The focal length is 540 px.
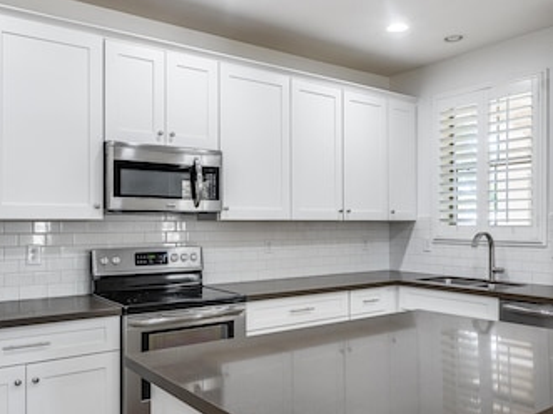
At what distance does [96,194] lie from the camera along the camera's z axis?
121 inches

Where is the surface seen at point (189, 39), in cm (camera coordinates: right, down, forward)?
(-61, -119, 389)

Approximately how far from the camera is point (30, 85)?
9.44ft

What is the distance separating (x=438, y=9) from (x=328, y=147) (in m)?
1.22

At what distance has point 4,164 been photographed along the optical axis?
2.79 m

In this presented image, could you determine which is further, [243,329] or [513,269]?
[513,269]

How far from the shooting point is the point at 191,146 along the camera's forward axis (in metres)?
3.44

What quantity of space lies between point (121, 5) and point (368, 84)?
2.37m

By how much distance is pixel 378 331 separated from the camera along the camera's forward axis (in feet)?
6.85

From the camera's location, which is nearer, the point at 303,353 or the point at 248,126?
the point at 303,353

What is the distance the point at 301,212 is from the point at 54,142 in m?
1.77

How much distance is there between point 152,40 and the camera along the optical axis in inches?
129

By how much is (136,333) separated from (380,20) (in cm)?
257

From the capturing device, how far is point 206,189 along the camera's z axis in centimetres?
345

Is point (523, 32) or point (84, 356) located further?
point (523, 32)

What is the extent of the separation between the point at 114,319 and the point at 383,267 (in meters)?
2.82

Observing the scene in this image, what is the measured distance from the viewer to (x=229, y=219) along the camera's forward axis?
364 cm

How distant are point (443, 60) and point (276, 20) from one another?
5.47 ft

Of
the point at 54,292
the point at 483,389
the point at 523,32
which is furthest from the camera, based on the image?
the point at 523,32

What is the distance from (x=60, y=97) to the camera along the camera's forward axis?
2970mm

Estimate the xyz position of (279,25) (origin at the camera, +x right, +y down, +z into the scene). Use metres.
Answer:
(0.02, -1.26, 3.82)

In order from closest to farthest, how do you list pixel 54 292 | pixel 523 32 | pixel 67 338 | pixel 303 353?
pixel 303 353 → pixel 67 338 → pixel 54 292 → pixel 523 32

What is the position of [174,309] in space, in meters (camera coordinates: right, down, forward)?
(-0.57, 0.57, 3.01)
